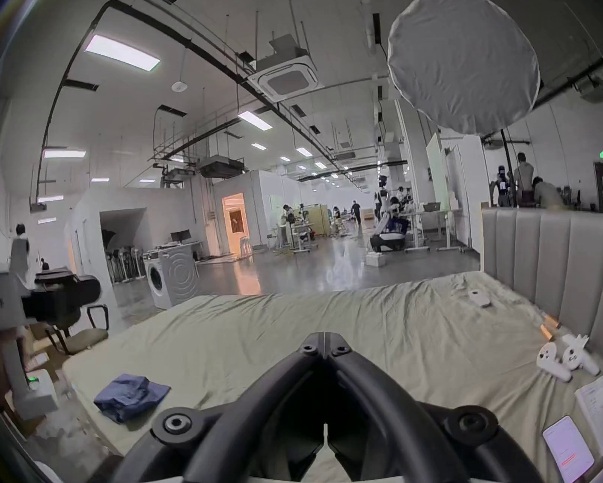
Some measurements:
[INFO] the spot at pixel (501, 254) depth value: 27 in
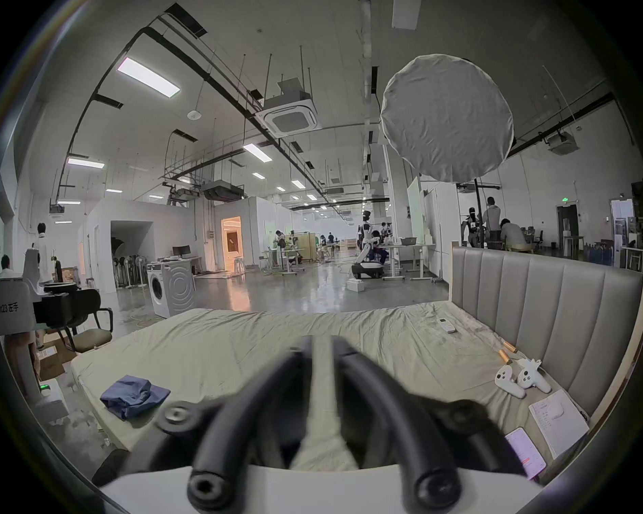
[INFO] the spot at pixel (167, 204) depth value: 239 in
